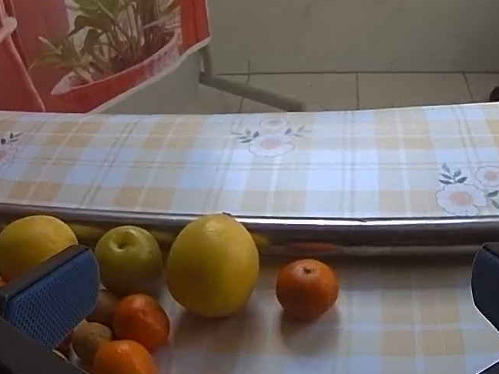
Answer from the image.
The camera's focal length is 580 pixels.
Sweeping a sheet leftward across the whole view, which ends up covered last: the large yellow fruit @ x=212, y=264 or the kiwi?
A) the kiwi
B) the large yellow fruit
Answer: A
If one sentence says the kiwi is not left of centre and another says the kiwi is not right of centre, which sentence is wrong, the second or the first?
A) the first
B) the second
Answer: A
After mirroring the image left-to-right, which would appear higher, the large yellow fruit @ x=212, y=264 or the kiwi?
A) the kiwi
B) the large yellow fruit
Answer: B
